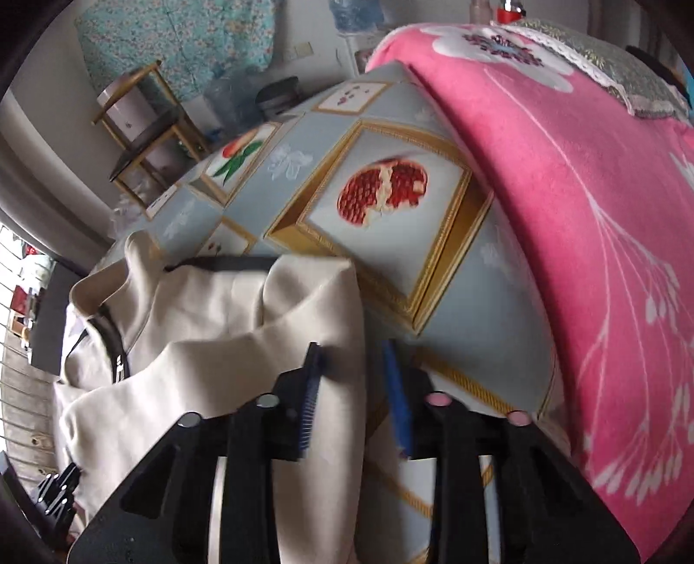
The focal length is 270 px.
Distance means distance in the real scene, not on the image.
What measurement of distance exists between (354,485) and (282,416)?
0.056 m

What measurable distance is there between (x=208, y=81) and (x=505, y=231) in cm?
166.3

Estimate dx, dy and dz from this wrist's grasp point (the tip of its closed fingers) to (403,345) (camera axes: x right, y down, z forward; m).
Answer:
(0.021, -0.009, -0.013)

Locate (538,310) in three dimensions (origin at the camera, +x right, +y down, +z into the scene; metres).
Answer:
(0.088, 0.013, 0.105)

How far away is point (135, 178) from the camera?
40.90 inches

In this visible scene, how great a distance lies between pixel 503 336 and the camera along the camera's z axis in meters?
0.103

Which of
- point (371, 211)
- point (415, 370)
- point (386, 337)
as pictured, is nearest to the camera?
point (415, 370)

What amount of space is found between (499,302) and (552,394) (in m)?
0.051

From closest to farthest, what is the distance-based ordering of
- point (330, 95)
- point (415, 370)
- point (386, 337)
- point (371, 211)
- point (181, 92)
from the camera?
point (415, 370) < point (386, 337) < point (371, 211) < point (330, 95) < point (181, 92)

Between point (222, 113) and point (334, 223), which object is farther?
point (222, 113)

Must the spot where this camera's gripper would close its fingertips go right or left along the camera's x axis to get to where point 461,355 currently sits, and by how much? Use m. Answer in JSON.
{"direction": "right", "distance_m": 0.046}

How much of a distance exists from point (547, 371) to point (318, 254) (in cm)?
13.7

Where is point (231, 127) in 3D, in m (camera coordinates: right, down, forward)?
(-0.696, -0.890, 1.207)

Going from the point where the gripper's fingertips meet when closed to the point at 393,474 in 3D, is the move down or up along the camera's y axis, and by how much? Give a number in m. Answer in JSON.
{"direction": "down", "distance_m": 0.046}

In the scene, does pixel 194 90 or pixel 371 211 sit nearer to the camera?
pixel 371 211

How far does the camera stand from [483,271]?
0.115 meters

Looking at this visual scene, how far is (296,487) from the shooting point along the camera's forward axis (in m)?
0.089

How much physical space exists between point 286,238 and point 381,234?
6.5 cm

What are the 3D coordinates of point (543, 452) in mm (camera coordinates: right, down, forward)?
(50, 44, 46)

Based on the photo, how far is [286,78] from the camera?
108.1 centimetres

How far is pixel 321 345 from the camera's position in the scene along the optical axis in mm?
114

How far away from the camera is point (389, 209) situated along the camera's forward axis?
148mm

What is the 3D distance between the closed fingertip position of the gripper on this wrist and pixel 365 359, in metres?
0.016

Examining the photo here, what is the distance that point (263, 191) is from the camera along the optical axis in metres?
0.202

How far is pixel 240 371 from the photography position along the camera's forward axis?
0.125 metres

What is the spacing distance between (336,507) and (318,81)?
172.9 cm

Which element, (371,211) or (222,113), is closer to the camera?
(371,211)
